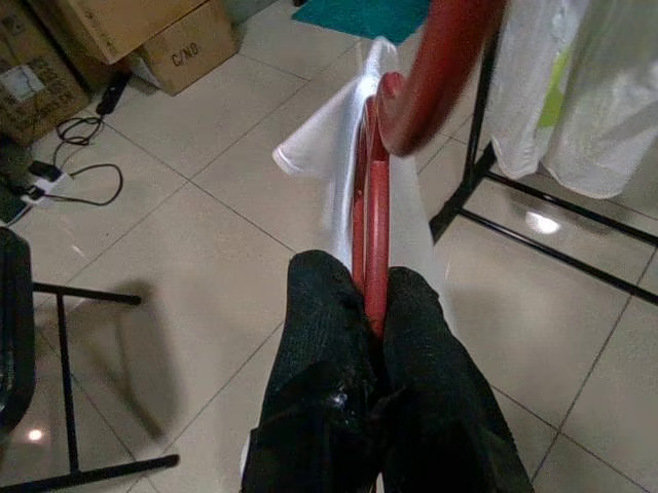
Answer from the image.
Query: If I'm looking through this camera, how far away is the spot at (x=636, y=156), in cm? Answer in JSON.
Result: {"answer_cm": 64}
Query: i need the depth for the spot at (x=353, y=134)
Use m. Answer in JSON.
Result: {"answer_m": 0.12}
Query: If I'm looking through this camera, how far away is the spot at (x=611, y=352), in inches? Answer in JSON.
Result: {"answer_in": 31}
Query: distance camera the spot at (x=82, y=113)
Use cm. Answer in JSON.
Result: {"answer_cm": 155}
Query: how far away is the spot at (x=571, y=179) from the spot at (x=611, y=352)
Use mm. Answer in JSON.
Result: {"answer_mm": 336}
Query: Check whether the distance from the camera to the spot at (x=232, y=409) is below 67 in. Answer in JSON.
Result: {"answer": true}
